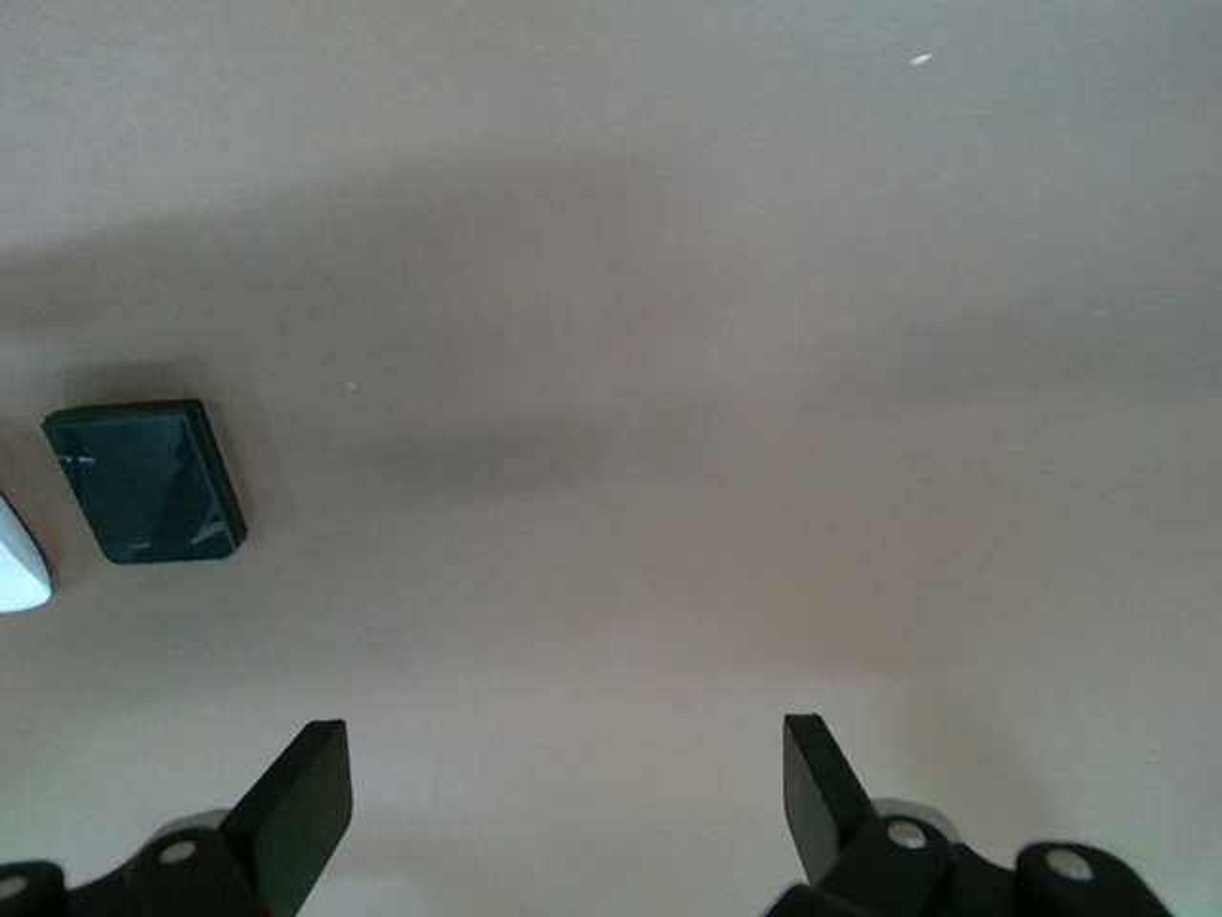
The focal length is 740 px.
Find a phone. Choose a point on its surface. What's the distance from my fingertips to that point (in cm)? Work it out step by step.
Where the fingertips would meet: at (567, 730), depth ~ 16.4 cm
Phone: at (146, 478), depth ~ 35.5 cm
Ahead = object depth - fingertip depth = 35.5 - 16.4 = 19.1 cm
Right of the fingertips ~ -21.7 cm
Down from the fingertips ~ -5.2 cm
Straight-line distance = sqrt(ahead**2 + right**2 + down**2) = sqrt(19.1**2 + (-21.7)**2 + (-5.2)**2) = 29.4 cm
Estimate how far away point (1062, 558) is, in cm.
37.9
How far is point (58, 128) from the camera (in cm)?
29.8
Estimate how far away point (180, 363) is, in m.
0.345
